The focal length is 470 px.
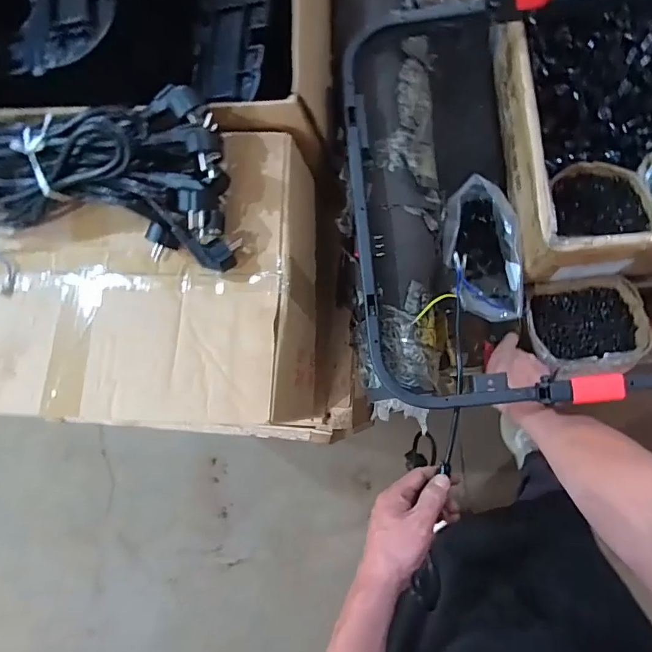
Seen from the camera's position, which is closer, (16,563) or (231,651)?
(231,651)

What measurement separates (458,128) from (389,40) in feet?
0.77

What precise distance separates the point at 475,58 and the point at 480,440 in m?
0.99

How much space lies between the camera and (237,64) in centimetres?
65.3

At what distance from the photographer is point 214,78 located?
0.67 m

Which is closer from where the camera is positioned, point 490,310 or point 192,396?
point 192,396

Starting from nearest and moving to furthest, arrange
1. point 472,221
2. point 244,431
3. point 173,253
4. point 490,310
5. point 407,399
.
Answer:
1. point 407,399
2. point 173,253
3. point 490,310
4. point 472,221
5. point 244,431

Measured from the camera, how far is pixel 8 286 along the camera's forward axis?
24.91 inches

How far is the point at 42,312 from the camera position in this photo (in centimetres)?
62.0

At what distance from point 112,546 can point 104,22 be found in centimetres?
149.0

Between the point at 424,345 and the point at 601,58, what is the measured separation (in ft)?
1.78

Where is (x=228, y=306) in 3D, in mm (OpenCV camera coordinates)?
(-106, -20, 563)

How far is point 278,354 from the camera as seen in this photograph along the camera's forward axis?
0.54 metres

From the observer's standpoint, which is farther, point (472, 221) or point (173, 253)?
point (472, 221)

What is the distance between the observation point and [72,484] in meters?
1.64

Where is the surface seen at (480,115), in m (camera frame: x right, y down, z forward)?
(0.271, -0.359, 0.787)

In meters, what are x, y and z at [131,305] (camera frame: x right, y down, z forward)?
(-0.222, -0.022, 0.596)

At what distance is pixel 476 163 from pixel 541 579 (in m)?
0.64

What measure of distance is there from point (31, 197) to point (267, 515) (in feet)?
3.73

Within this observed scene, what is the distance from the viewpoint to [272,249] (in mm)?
562

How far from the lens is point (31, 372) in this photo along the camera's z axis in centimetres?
60.2

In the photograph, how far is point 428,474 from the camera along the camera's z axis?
0.53 m

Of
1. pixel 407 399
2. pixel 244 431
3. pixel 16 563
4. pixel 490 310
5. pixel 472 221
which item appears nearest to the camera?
pixel 407 399
